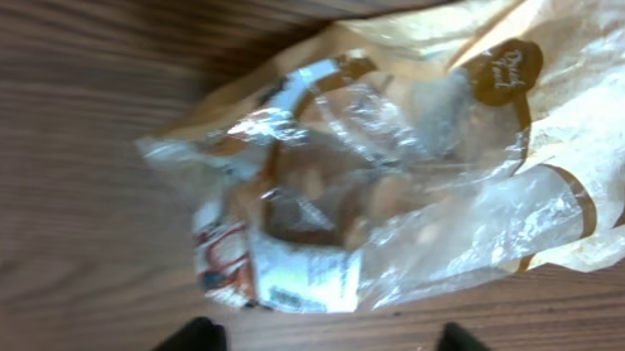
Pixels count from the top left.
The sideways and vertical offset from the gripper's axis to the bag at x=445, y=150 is 4.0 centimeters to the right and 2.6 centimeters up.
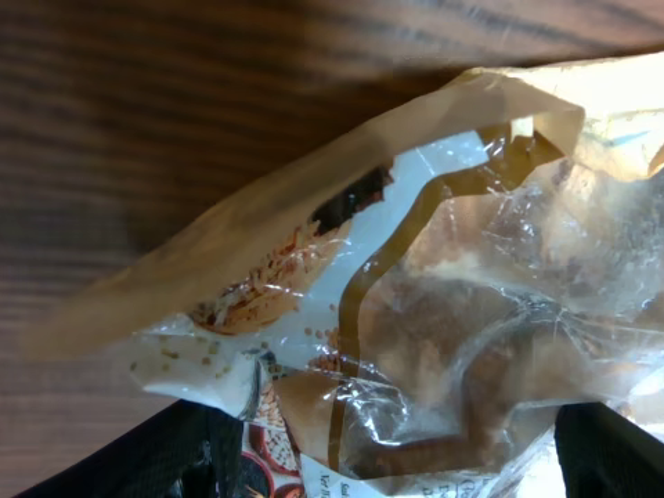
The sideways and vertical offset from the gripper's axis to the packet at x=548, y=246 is 3.0 centimeters to the right and 3.6 centimeters up.
